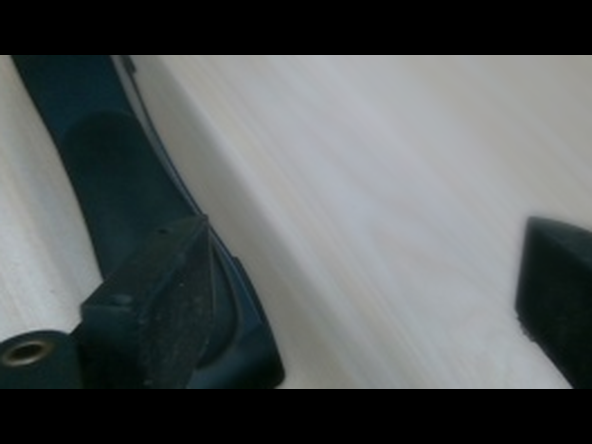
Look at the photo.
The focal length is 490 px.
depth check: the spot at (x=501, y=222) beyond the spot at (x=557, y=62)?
No

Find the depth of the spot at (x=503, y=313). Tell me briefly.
Approximately 9.2 inches.

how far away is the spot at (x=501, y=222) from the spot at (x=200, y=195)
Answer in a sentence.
They're about 6.2 inches apart.

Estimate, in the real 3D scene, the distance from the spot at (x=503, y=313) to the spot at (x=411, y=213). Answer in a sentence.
My estimate is 2.7 inches.

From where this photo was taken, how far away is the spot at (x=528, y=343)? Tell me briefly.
Maybe 9.0 inches.

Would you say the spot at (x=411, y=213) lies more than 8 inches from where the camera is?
Yes

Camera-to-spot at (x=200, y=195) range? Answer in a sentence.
I'd estimate 10.1 inches.

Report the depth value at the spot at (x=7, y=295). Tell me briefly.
Depth: 9.4 inches.

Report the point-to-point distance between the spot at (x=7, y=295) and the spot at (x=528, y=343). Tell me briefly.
approx 9.8 inches

